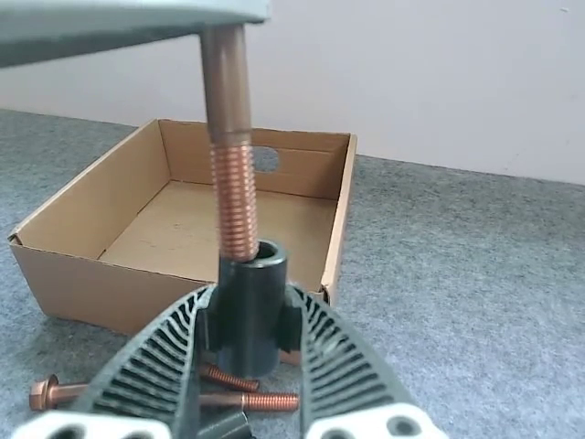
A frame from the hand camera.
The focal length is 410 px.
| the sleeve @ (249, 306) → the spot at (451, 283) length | 226 mm. |
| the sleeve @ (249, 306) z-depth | 106 mm. |
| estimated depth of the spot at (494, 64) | 371 mm. |
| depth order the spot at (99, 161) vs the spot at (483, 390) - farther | The spot at (99, 161). |
